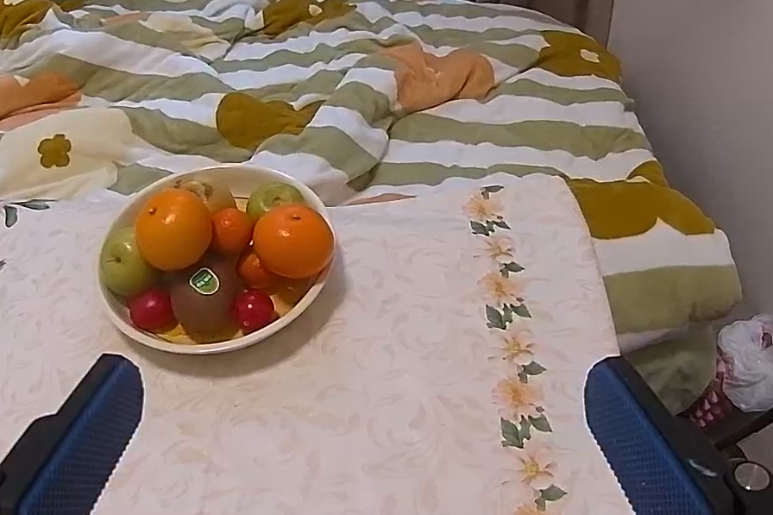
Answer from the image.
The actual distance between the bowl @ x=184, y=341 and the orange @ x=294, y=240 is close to 11.6 centimetres.
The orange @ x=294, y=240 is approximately 5.8 centimetres in width.
